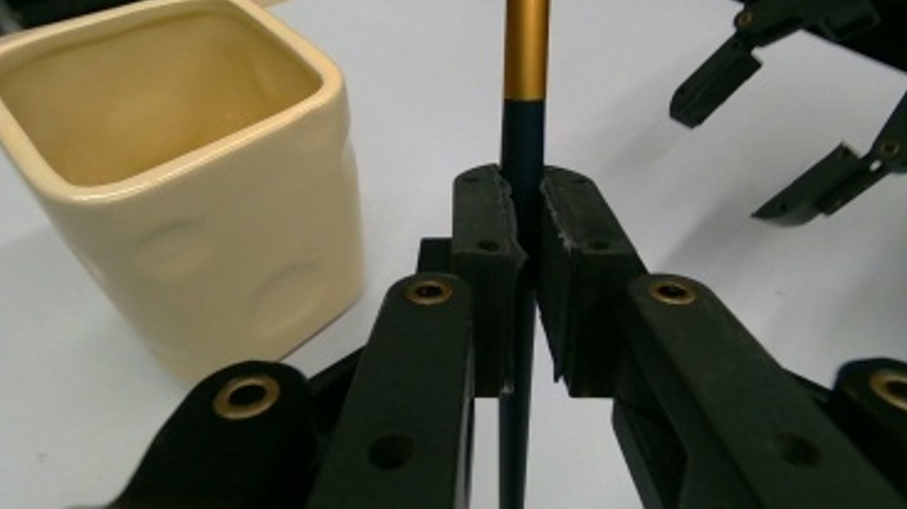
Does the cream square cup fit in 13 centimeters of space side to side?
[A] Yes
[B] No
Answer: A
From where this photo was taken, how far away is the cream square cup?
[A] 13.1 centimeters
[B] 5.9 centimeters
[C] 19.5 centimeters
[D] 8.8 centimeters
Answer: C
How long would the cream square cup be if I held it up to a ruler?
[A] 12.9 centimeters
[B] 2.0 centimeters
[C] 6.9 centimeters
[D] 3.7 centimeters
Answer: A
